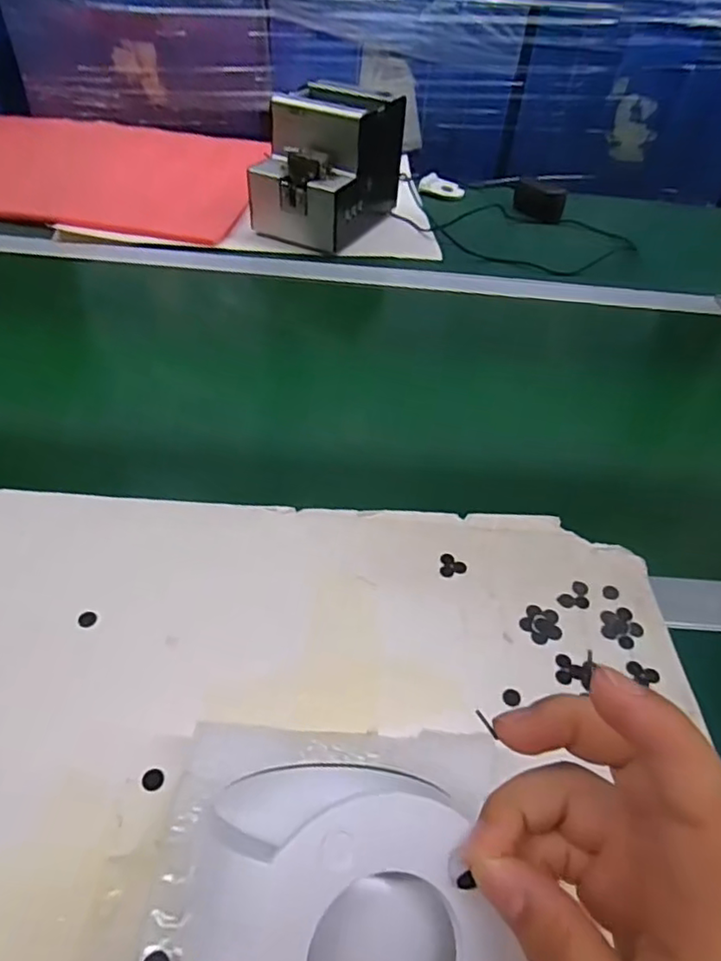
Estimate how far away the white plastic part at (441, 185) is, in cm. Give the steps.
Opposite edges: (419, 181), (465, 193)
True size ≈ 7.5 cm
Size in the image = √((465 − 419)² + (193 − 181)²) = 48 px
Focal length ≈ 590 px
Depth = focal length × true size / size in the image = 590 × 7.5 / 48 = 92.2 cm
